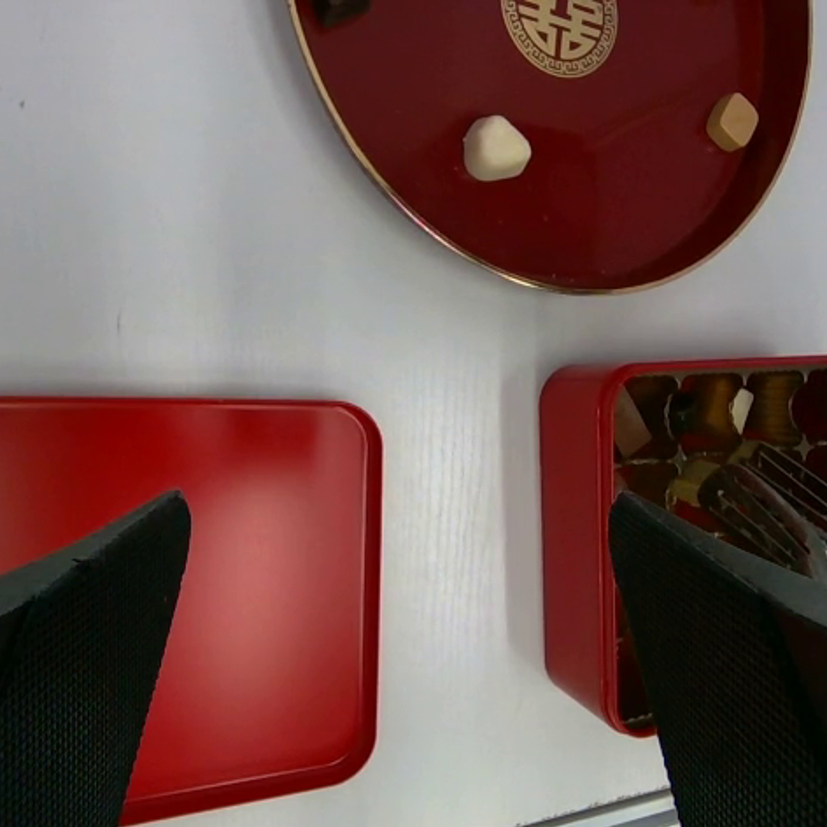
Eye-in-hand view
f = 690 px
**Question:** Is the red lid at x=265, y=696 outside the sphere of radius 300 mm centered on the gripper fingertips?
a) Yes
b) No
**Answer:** b

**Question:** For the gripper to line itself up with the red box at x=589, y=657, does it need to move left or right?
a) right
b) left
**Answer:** a

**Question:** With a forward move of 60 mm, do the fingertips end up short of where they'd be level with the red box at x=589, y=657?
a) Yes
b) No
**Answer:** b

